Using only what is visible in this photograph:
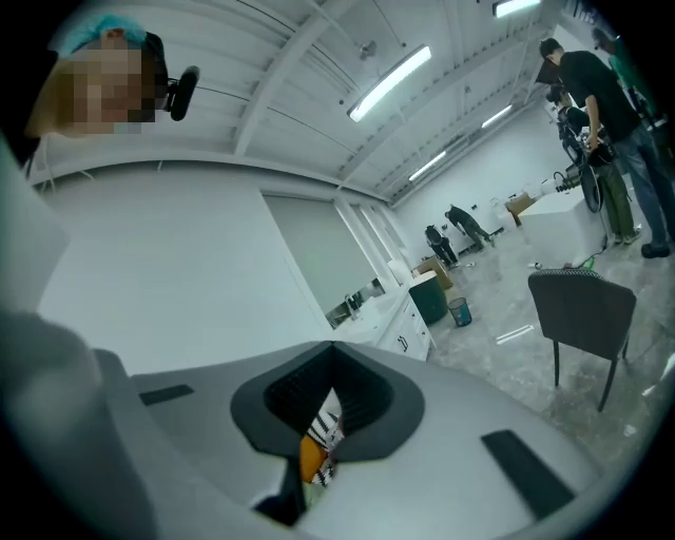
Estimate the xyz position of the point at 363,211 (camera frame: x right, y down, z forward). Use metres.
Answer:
(0.675, -1.150, 3.578)

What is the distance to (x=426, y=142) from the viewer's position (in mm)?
2814

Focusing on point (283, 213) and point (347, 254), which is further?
point (347, 254)

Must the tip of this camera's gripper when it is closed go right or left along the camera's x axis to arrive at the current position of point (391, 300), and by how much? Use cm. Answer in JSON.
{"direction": "right", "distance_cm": 54.5}

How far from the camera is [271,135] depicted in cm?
142.9

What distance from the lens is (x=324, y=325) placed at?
1.269 metres

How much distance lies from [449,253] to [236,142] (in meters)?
4.541

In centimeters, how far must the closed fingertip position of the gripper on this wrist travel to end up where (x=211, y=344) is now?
99.3

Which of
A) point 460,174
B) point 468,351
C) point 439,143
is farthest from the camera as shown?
point 460,174

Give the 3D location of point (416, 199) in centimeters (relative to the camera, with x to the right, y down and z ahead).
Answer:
(244.2, -181.8, 426.4)

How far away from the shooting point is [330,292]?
1740 millimetres

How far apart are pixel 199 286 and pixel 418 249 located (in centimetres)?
503.8

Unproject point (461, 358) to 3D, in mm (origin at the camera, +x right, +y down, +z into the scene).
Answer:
(1129, 868, 1050)

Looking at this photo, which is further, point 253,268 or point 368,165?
point 368,165

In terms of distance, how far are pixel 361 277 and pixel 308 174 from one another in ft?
5.509

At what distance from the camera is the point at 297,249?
5.650ft

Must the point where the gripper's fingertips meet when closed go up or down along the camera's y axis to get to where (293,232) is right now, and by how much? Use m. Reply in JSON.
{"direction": "up", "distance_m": 0.382}

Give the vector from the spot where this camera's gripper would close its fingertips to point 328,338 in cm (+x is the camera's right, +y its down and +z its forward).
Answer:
(-4.2, 59.1, 112.8)

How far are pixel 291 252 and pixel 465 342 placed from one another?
6.601 feet

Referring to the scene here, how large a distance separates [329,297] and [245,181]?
5.041 ft

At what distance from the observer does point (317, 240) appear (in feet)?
6.683

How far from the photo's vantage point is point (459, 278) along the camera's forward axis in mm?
2688

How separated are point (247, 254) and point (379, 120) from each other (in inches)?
101.21

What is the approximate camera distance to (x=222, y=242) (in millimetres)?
1022

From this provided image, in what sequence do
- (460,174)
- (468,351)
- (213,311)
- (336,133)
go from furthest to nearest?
(460,174)
(336,133)
(468,351)
(213,311)

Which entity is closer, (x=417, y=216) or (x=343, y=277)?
(x=343, y=277)

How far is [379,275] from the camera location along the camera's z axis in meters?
2.637
